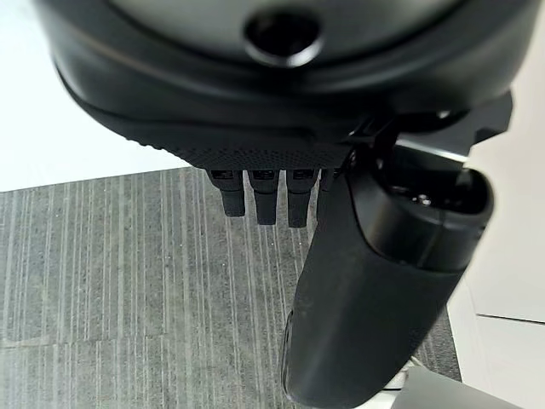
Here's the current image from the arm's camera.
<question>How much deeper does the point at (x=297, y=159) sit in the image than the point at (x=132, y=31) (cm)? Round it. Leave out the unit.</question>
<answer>4</answer>
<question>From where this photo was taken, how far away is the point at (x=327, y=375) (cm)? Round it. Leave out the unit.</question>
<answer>8</answer>
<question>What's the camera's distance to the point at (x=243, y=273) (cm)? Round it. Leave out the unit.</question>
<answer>56</answer>
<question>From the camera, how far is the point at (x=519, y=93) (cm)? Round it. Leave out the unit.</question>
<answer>30</answer>
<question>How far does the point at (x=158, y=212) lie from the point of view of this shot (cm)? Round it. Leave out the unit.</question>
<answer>61</answer>
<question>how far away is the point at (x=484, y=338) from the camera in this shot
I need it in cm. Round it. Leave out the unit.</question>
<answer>42</answer>
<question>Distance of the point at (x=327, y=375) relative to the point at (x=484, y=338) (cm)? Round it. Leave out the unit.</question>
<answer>49</answer>
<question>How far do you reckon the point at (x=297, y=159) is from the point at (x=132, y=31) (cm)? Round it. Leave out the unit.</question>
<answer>5</answer>
